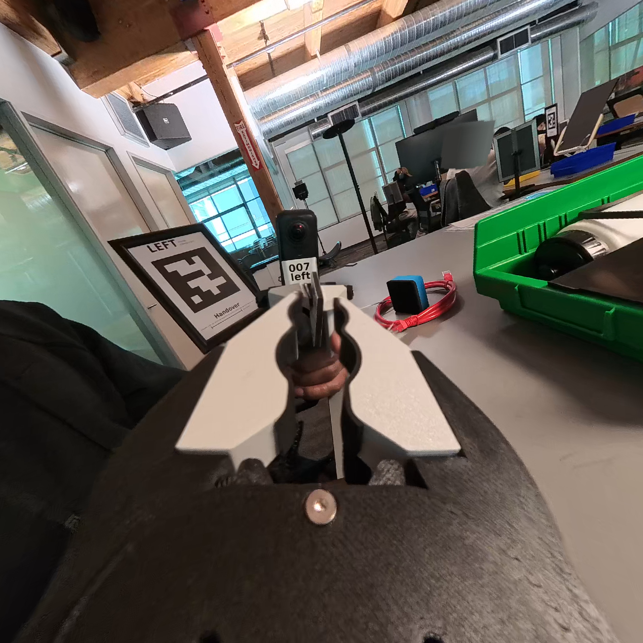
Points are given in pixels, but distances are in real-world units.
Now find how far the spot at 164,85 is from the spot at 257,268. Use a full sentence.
As the crow flies, the spot at 257,268 to the spot at 164,85 is 2.56 metres.
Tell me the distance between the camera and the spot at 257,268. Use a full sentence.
The z-distance from the camera to the spot at 257,268 is 4.19 metres.
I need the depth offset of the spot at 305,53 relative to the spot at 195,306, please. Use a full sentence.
Depth-wise, the spot at 305,53 exceeds the spot at 195,306 by 3.48 metres.
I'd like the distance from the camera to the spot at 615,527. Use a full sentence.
From the viewpoint of this photo, the spot at 615,527 is 0.12 metres away.
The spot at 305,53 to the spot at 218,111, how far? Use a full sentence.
Going straight from the spot at 305,53 to the spot at 218,111 covers 1.70 metres.
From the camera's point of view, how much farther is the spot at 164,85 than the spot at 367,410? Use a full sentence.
Behind the spot at 367,410, at a greater camera distance, sits the spot at 164,85, by 3.44 metres.
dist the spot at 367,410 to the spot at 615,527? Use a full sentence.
The distance from the spot at 367,410 to the spot at 615,527 is 0.14 metres.
